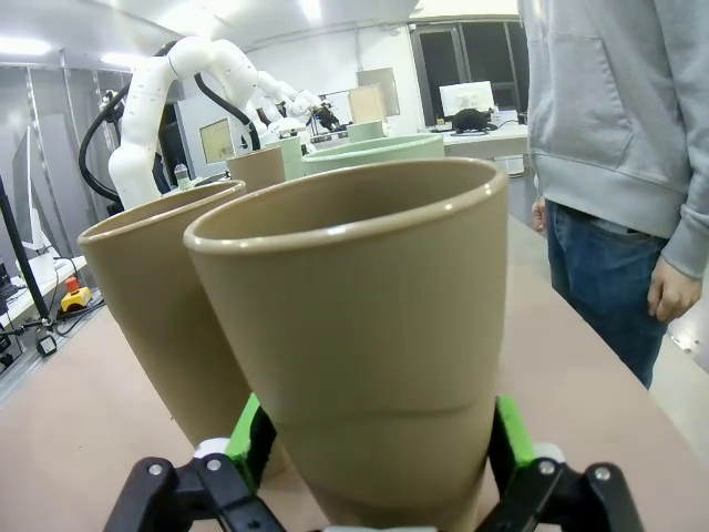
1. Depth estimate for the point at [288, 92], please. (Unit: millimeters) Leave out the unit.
2414
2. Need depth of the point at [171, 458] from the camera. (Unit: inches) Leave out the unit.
9.5
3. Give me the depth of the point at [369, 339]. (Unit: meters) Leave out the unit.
0.068
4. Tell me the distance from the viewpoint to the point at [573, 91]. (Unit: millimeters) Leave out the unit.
465
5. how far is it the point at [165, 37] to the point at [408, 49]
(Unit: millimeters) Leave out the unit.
3638
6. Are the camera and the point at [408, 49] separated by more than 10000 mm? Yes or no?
No.
